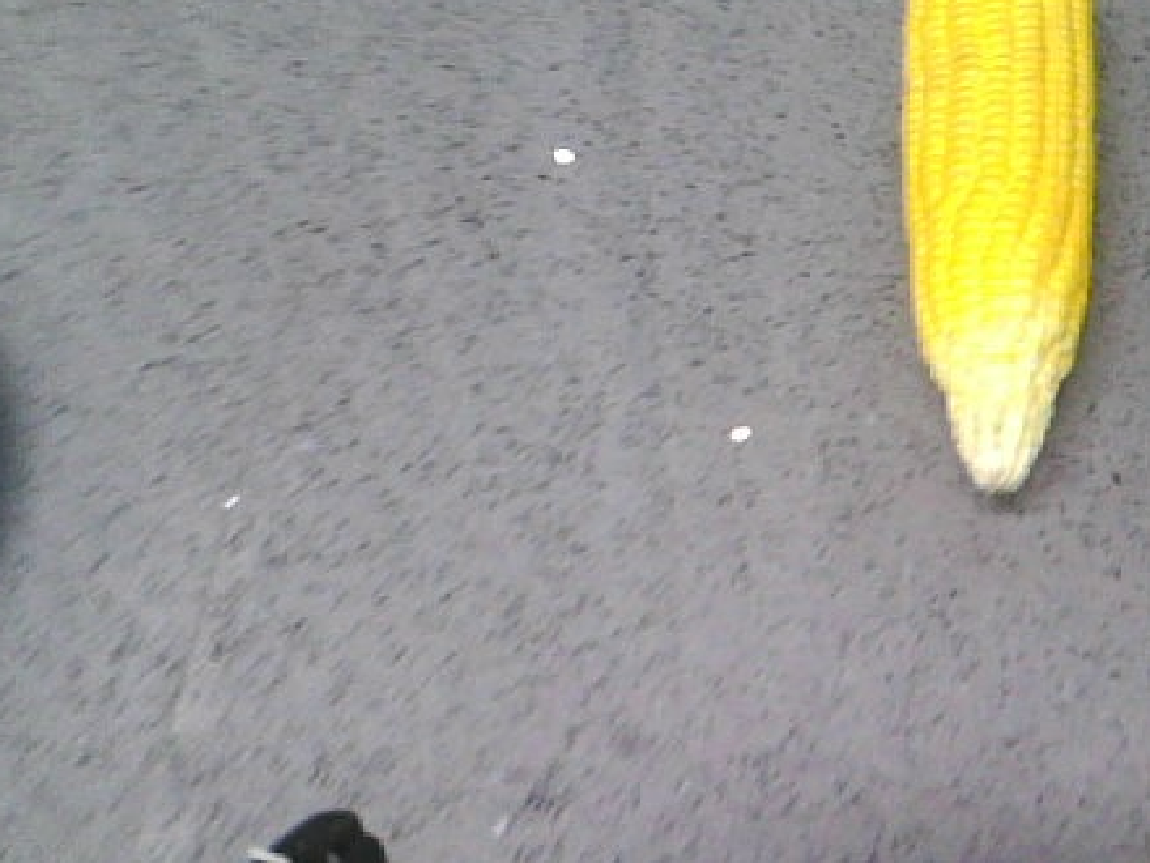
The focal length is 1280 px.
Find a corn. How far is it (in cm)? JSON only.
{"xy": [999, 194], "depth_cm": 30.5}
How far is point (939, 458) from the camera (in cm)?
32.4
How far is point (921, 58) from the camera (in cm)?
34.0
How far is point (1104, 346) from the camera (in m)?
0.341
